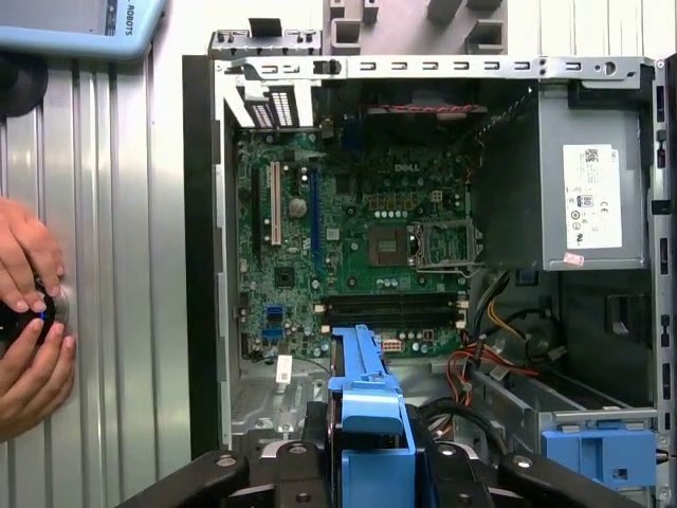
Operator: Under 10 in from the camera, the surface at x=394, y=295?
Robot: nope
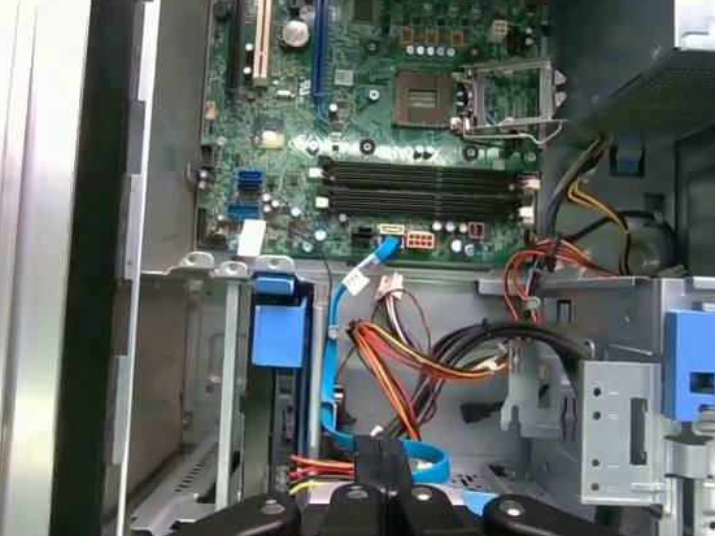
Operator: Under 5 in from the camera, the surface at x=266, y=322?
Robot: nope
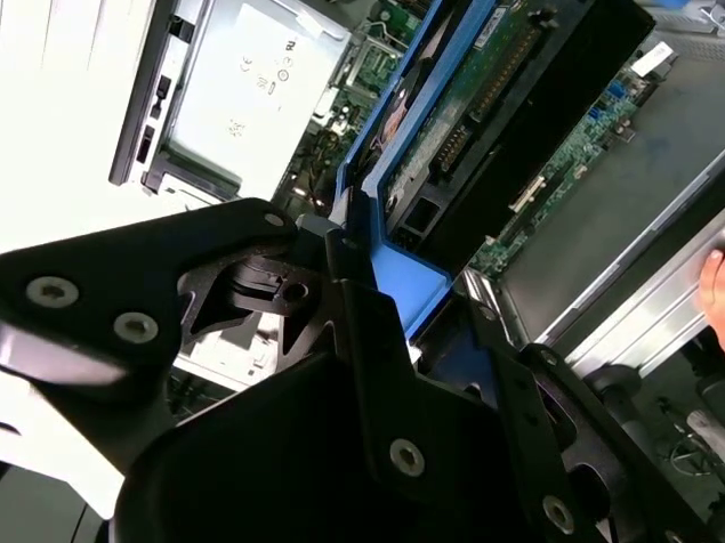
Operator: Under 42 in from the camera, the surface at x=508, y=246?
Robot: yep
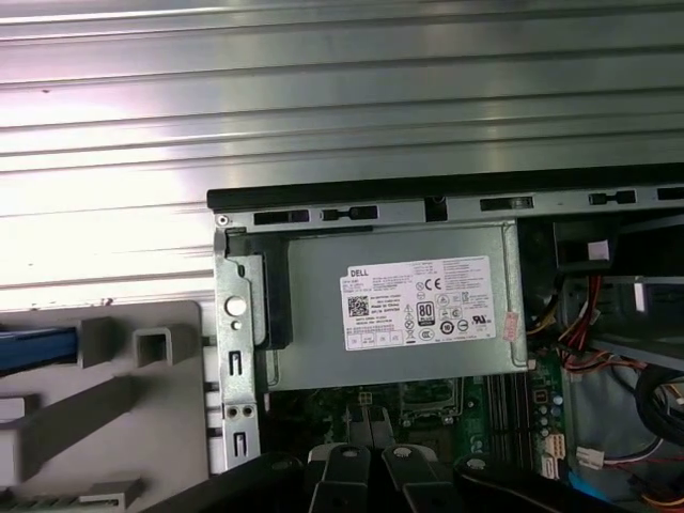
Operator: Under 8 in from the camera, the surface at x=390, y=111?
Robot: nope
